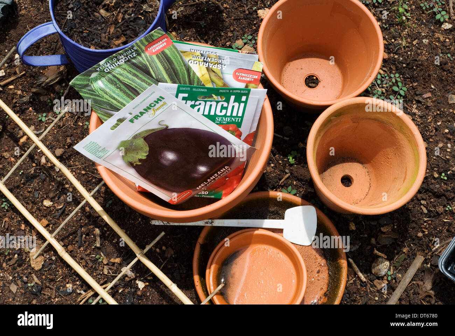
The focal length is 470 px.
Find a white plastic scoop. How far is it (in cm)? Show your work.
Location: (289, 225)
Edges: (150, 222), (316, 224)
Apparent size = sqrt((316 - 150)^2 + (224 - 222)^2) = 166 px
Physical size: about 29.8 cm
Depth = focal length * physical size / apparent size = 470 * 29.8 / 166 = 84.4 cm
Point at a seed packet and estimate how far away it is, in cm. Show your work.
Location: (165, 146)
Edges: (88, 135), (249, 157)
Apparent size = sqrt((249 - 88)^2 + (157 - 135)^2) = 162 px
Physical size: about 23.8 cm
Depth = focal length * physical size / apparent size = 470 * 23.8 / 162 = 69.0 cm
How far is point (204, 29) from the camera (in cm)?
97.3
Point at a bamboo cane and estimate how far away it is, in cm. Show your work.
Location: (68, 219)
Edges: (33, 257), (103, 181)
Apparent size = sqrt((103 - 33)^2 + (257 - 181)^2) = 103 px
Physical size: about 18.6 cm
Depth = focal length * physical size / apparent size = 470 * 18.6 / 103 = 84.9 cm
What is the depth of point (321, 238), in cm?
84.7
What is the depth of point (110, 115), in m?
0.696
